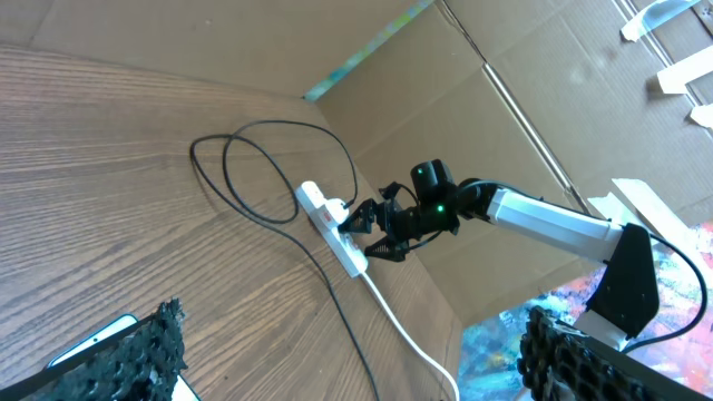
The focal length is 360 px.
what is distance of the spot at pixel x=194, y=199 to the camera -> 19.1 inches
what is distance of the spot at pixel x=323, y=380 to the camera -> 19.3 inches
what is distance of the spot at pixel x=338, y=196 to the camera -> 33.4 inches
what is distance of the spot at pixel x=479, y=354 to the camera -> 42.6 inches
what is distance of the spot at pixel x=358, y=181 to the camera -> 39.9 inches
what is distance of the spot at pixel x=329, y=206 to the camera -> 26.4 inches
